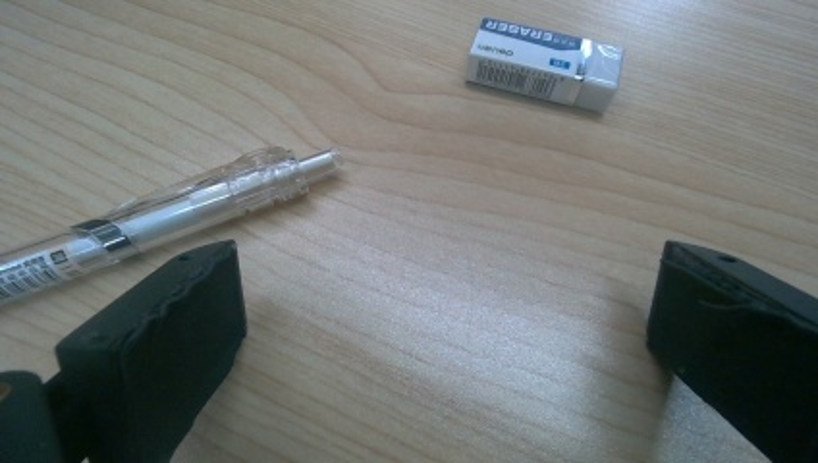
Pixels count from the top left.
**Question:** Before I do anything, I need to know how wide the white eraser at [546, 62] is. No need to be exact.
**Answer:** 0.02 metres

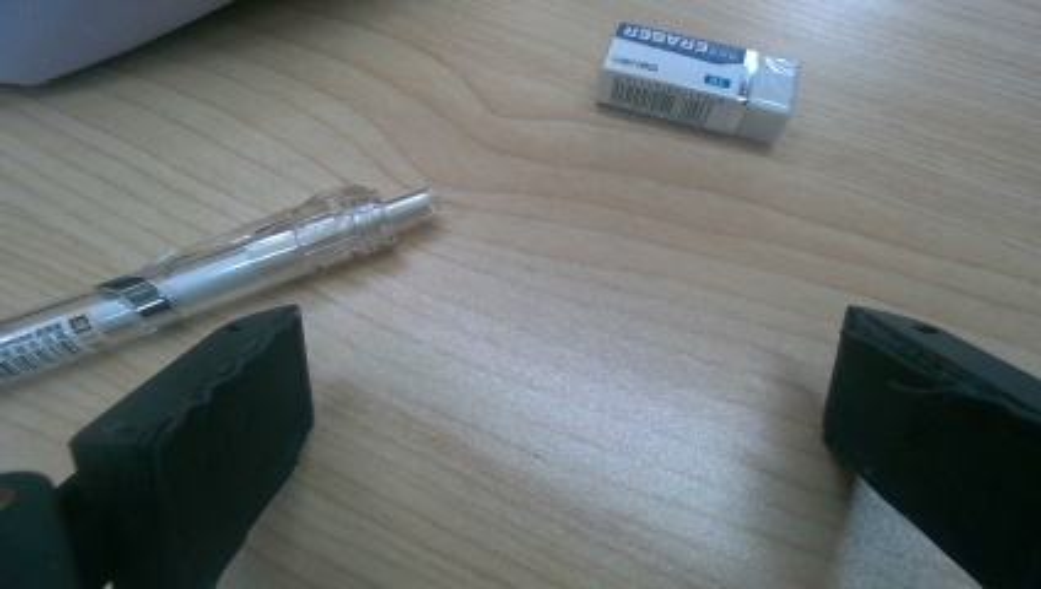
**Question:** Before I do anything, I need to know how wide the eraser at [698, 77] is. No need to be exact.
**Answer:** 0.02 metres

